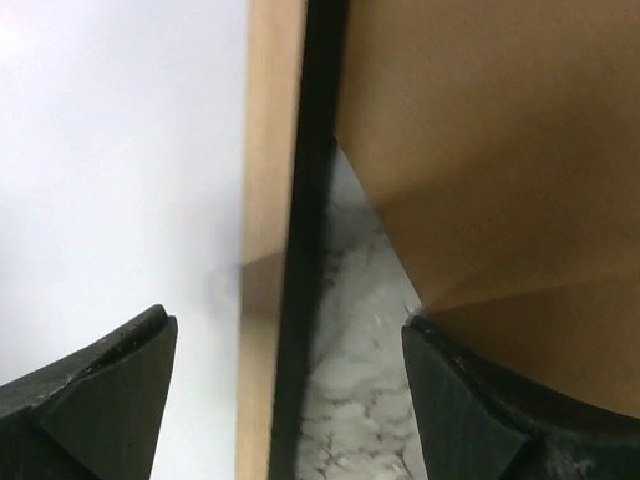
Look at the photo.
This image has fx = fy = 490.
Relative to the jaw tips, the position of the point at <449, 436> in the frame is lower.
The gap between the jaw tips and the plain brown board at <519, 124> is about 84 millimeters.
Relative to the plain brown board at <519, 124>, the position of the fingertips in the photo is lower.
